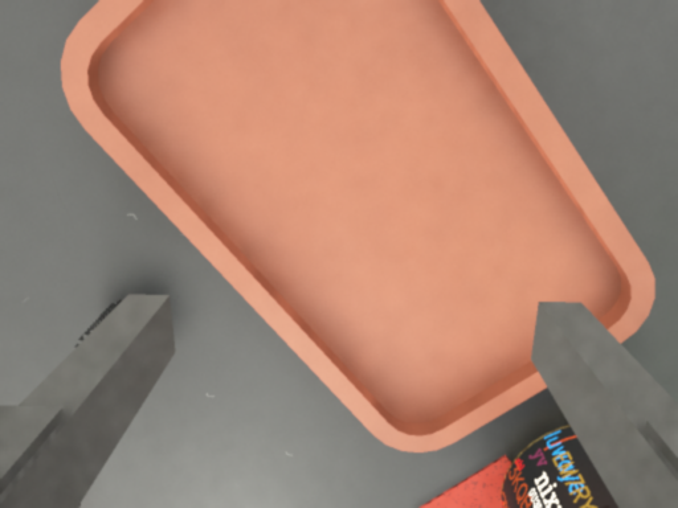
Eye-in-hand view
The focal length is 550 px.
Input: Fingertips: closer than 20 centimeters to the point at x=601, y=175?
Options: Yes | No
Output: Yes
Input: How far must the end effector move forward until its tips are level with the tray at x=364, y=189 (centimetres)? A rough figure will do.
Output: 4 centimeters
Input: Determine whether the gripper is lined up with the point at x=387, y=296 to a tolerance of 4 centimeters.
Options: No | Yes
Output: Yes
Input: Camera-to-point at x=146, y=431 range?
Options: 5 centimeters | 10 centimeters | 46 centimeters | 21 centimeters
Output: 21 centimeters
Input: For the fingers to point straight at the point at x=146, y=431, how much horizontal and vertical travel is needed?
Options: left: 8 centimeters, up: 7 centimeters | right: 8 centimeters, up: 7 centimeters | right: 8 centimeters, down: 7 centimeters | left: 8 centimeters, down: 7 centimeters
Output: left: 8 centimeters, down: 7 centimeters
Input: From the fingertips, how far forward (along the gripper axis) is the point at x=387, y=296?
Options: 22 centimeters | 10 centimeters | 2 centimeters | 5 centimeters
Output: 5 centimeters
